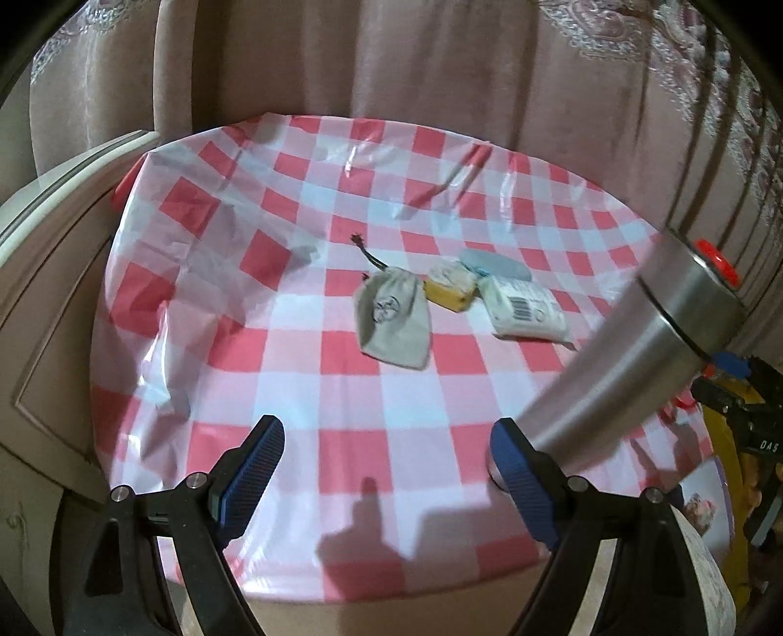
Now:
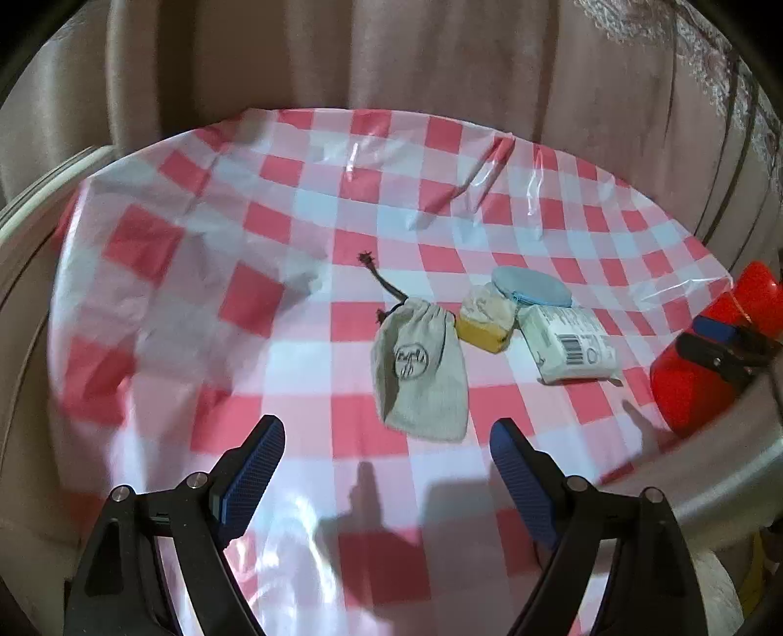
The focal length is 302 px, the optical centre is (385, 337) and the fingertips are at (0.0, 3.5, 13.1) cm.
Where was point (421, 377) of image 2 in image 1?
[393, 320]
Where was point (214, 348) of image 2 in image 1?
[234, 290]
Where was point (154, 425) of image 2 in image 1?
[182, 339]
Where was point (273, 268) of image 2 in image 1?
[283, 239]
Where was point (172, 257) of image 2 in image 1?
[210, 218]
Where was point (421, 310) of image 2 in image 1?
[396, 274]
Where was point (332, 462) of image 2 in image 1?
[319, 376]
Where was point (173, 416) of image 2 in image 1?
[198, 334]
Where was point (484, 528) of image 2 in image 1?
[440, 438]
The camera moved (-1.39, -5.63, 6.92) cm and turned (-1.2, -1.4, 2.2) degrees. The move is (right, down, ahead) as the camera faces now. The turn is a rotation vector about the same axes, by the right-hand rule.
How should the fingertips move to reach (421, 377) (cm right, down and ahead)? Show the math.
In image 1: (393, 320)
Lens distortion: small
Without the rotation = (393, 320) rotated by (1.2, 1.4, -2.2) degrees = (400, 313)
Parallax in y = 313 − 377 = -64 px
Pixels from centre = 313 − 337 = -24 px
Depth = (focal length × move down − pixels from centre × move ahead) / parallax = (302 × (-5.63) − (-24) × 6.92) / (-64) = (-1700.26 − (-166.08)) / (-64) = -1534.18 / (-64) = 24.0 cm
Right of the camera = (x − centre x) × depth / focal length = (421 − 385) × 24.0 / 302 = 2.9 cm
Down from the camera = (y − centre y) × depth / focal length = (377 − 337) × 24.0 / 302 = 3.2 cm
From the fingertips = (right, down, depth) − fingertips = (2.9, 3.2, 24.0) − (0.0, 3.5, 13.1) = (2.9, -0.3, 10.9) cm
Is that point where the fingertips would close? no
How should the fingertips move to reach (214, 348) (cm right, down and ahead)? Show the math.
In image 1: (234, 290)
Lens distortion: too large to triangulate
Estimated depth ≈ 21.0 cm
Right of the camera ≈ -13.5 cm
Down from the camera ≈ 0.8 cm
From the fingertips = (right, down, depth) − fingertips = (-13.5, 0.8, 21.0) − (0.0, 3.5, 13.1) = (-13.5, -2.7, 7.9) cm
Is that point where the fingertips would close? no
